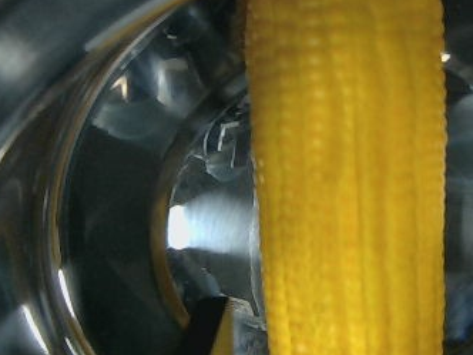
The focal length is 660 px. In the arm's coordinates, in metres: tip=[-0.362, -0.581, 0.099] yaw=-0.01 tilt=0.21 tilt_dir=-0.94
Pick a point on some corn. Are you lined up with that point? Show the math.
Corn: at (345, 20)
Spot straight below the gripper: (375, 309)
Offset right in the picture ~ -0.007 m
Offset up in the picture ~ 0.073 m
Picture right, in the arm's axes = (cos(yaw), sin(yaw)) = (cos(-0.01), sin(-0.01)) = (1.000, -0.010)
Picture up, in the arm's axes = (-sin(yaw), cos(yaw)) = (0.010, 1.000)
Move = offset right * picture right + offset up * picture up = -0.007 * (1.000, -0.010) + 0.073 * (0.010, 1.000) = (-0.006, 0.073) m
Target = tip + move = (-0.362, -0.581) + (-0.006, 0.073) = (-0.368, -0.508) m
Length of the move = sqrt((-0.006)**2 + 0.073**2) = 0.073 m
Lined up (within 0.02 m)? 0.073 >= 0.02, so no
